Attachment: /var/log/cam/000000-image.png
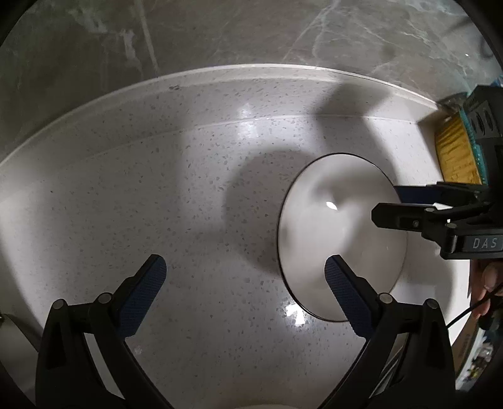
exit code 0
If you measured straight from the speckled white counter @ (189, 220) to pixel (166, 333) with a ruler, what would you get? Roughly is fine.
about 15 centimeters

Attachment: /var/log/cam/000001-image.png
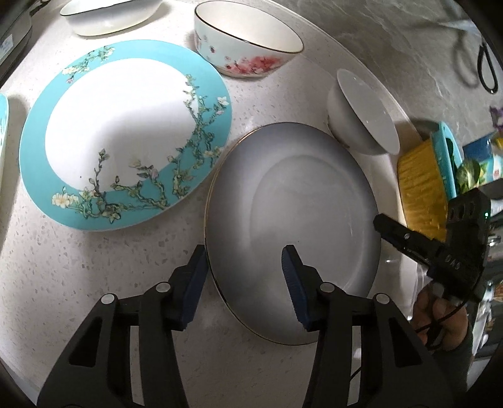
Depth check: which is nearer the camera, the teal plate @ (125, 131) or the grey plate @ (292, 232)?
the teal plate

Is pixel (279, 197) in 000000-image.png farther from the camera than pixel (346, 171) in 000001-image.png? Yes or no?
yes

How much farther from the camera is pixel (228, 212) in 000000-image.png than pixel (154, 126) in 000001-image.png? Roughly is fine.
9 centimeters

